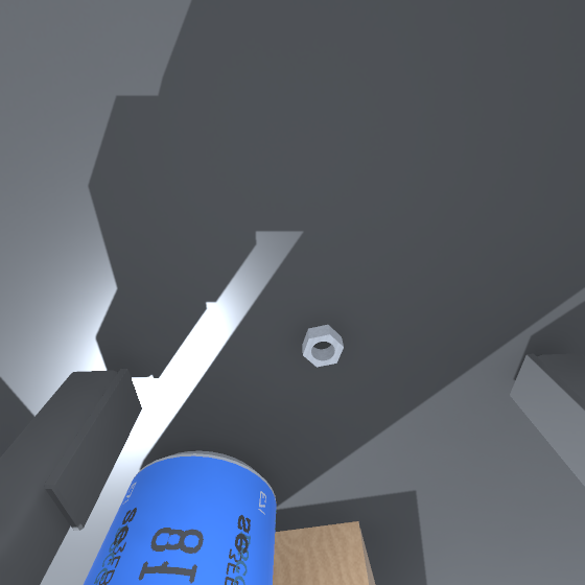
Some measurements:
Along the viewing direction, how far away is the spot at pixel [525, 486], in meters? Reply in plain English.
The camera is separated from the spot at pixel [525, 486] by 0.117 m.
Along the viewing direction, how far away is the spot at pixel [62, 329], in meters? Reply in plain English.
The camera is separated from the spot at pixel [62, 329] by 0.087 m.
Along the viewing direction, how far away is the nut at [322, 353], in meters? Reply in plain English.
The camera is separated from the nut at [322, 353] by 0.088 m.
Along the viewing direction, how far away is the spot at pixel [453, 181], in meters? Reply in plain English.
The camera is separated from the spot at pixel [453, 181] by 0.069 m.
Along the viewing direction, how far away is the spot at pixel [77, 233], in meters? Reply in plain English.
The camera is separated from the spot at pixel [77, 233] by 0.075 m.
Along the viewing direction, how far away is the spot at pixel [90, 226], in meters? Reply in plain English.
The camera is separated from the spot at pixel [90, 226] by 0.074 m.
